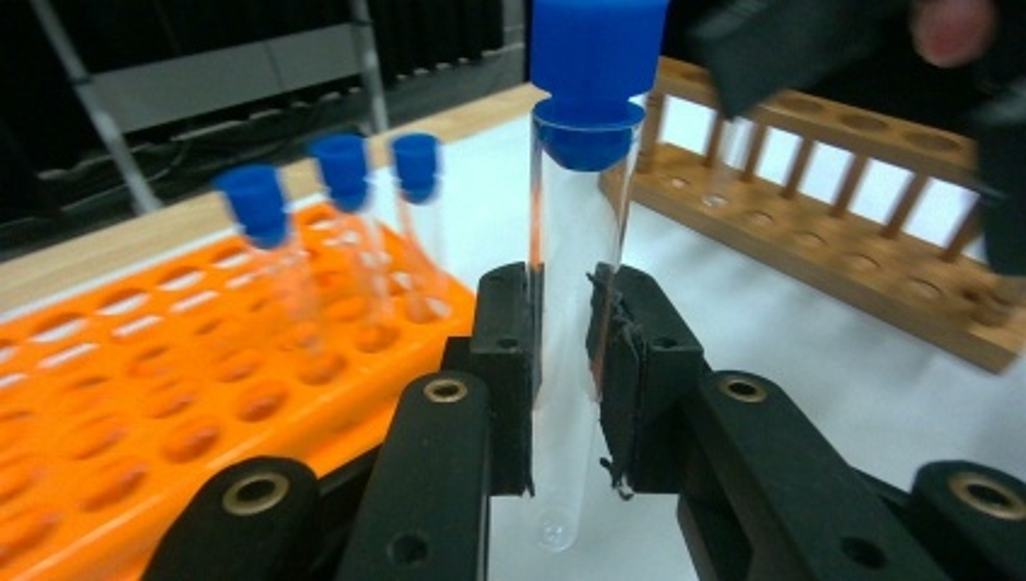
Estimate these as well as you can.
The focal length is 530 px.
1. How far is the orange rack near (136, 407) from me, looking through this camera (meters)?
0.174
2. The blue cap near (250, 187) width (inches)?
0.5
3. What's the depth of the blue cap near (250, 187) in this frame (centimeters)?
13.9
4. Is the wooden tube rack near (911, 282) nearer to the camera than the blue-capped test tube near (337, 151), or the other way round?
blue-capped test tube
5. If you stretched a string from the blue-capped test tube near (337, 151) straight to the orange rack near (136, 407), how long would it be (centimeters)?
11.1
